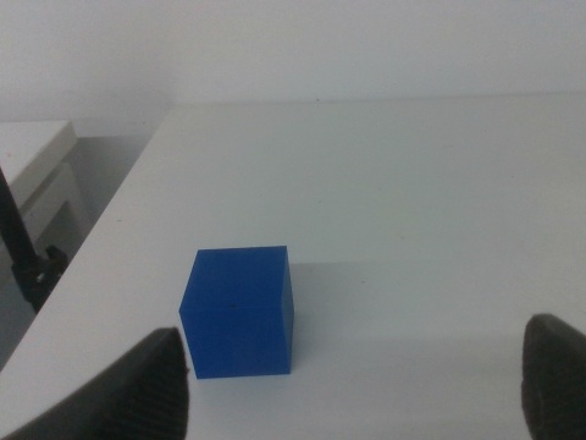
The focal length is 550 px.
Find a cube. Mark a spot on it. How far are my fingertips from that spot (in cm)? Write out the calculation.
Where the fingertips would meet: pixel (359, 363), depth ≈ 11.9 cm
Cube: pixel (239, 311), depth ≈ 26.8 cm
Ahead = object depth − fingertip depth = 26.8 − 11.9 = 14.9 cm
Right of the fingertips ≈ -5.3 cm
Down from the fingertips ≈ 1.3 cm
Straight-line distance = √(ahead² + right² + down²) = √(14.9² + (-5.3)² + 1.3²) = 15.9 cm
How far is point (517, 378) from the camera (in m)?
0.29
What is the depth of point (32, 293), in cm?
45.2
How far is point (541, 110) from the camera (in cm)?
57.0
